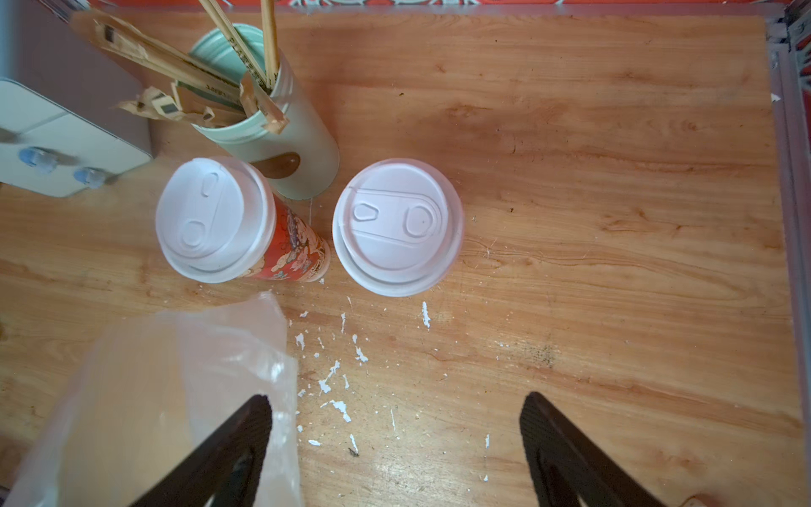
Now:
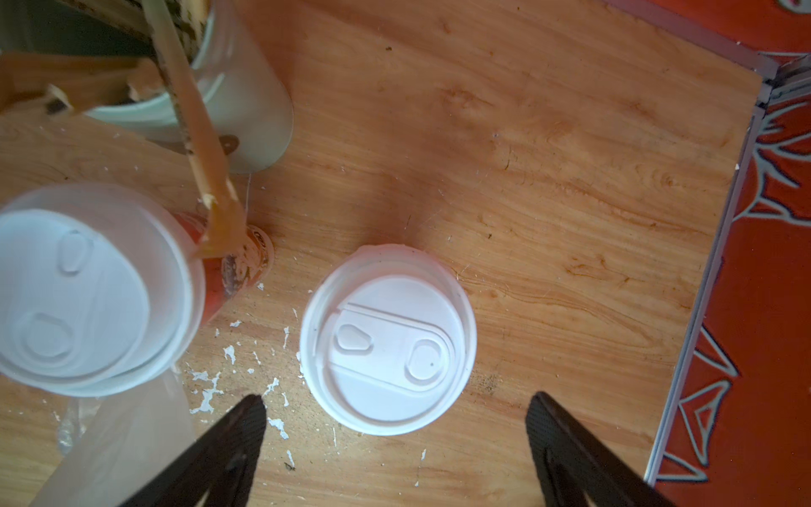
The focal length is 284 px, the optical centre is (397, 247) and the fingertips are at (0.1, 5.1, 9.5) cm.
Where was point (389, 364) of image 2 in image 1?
[392, 225]
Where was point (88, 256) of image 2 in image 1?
[215, 185]
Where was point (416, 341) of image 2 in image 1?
[410, 207]
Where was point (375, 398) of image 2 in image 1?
[383, 250]
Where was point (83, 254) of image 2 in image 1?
[213, 185]
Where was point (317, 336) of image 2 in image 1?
[342, 214]
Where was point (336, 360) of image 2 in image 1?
[354, 227]
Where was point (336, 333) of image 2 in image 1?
[353, 209]
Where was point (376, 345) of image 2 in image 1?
[381, 213]
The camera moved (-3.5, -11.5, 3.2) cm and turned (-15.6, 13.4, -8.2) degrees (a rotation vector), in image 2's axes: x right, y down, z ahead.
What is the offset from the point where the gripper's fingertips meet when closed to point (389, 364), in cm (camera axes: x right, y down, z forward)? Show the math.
In image 1: (392, 225)
Lens distortion: small
Without the rotation = (392, 225) rotated by (15.6, -13.4, 8.2) degrees = (331, 136)
Disparity in y = 136 - 364 = -228 px
Pixels from centre = 136 - 247 = -111 px
Depth = (focal length × move down - pixels from centre × move ahead) / disparity = (284 × (-11.5) - (-111) × 3.2) / (-228) = (-3266 - (-355.2)) / (-228) = -2910.8 / (-228) = 12.8 cm
Right of the camera ≈ -0.3 cm
Down from the camera ≈ 4.9 cm
Offset = (right, down, depth) - fingertips = (-0.3, 4.9, 12.8) - (0.1, 5.1, 9.5) = (-0.4, -0.2, 3.3) cm
Would closing now pinch that exact spot? no
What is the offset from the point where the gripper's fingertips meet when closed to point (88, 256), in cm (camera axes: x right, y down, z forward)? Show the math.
In image 1: (215, 185)
Lens distortion: small
Without the rotation = (215, 185) rotated by (15.6, -13.4, 8.2) degrees = (87, 27)
Disparity in y = 27 - 256 = -229 px
Pixels from centre = 27 - 247 = -220 px
Depth = (focal length × move down - pixels from centre × move ahead) / disparity = (284 × (-11.5) - (-220) × 3.2) / (-229) = (-3266 - (-704)) / (-229) = -2562 / (-229) = 11.2 cm
Right of the camera = (x - centre x) × depth / focal length = (88 - 397) × 11.2 / 284 = -12.2 cm
Down from the camera = (y - centre y) × depth / focal length = (256 - 247) × 11.2 / 284 = 0.4 cm
Offset = (right, down, depth) - fingertips = (-12.2, 0.4, 11.2) - (0.1, 5.1, 9.5) = (-12.3, -4.7, 1.7) cm
Would closing now pinch that exact spot? no
